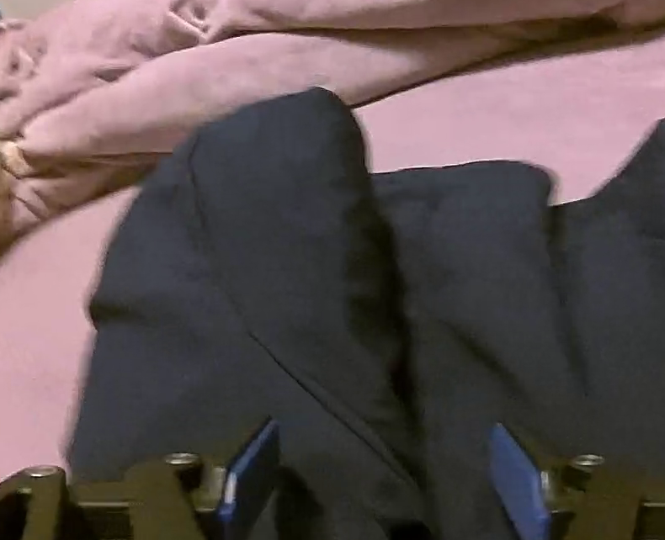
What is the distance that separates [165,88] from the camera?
0.72 meters

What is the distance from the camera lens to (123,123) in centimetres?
73.6

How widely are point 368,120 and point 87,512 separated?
22.92 inches

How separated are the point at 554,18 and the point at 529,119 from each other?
6.75 inches

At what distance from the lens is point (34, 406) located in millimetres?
468

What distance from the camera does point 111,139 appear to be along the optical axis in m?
0.75

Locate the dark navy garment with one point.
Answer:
[416,317]

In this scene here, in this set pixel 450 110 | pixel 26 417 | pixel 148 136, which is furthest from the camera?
pixel 148 136

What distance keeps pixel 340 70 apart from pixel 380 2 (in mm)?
87

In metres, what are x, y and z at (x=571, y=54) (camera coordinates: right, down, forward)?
(0.234, -0.217, 0.565)

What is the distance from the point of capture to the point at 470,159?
0.49 meters

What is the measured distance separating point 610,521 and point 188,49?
0.77m

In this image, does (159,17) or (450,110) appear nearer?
(450,110)

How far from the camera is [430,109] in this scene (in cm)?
58.9

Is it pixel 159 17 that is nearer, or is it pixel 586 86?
pixel 586 86

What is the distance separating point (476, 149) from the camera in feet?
1.63

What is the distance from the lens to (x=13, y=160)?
838 mm

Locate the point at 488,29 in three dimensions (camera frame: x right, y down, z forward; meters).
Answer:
(0.161, -0.254, 0.612)
